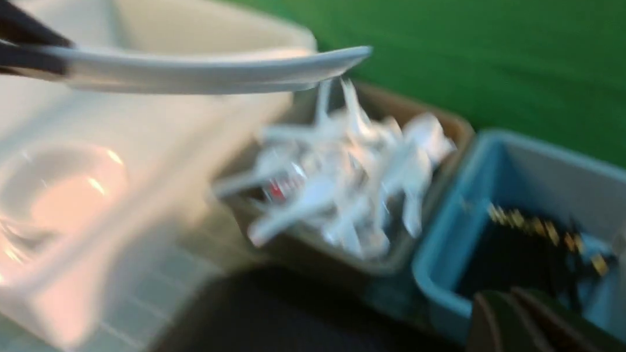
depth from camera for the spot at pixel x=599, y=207 65.0 cm.
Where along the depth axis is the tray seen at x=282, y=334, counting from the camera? 54.1 cm.
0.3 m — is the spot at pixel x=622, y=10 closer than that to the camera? No.
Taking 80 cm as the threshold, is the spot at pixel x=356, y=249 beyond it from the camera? No.
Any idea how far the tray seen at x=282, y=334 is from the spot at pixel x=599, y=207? 41.8 cm.
